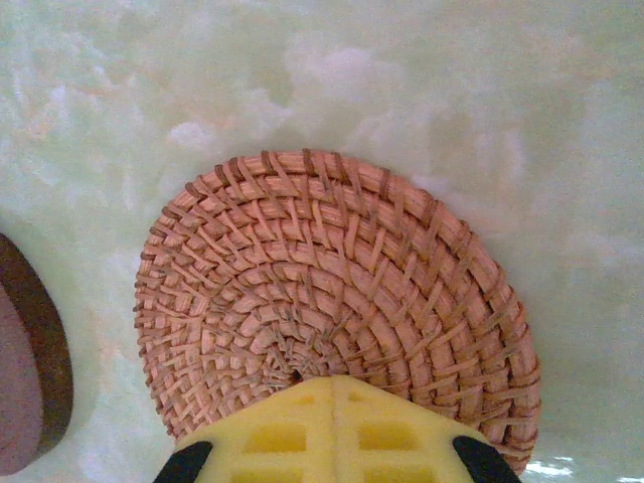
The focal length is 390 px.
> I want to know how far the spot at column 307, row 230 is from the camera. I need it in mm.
87 millimeters
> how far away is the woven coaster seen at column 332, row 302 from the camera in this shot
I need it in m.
0.089 meters
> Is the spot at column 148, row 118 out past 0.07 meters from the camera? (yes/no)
Yes
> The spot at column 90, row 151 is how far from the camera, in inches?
4.5 inches
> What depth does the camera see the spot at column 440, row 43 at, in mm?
74 millimeters
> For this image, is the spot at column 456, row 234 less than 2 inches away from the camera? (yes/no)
No
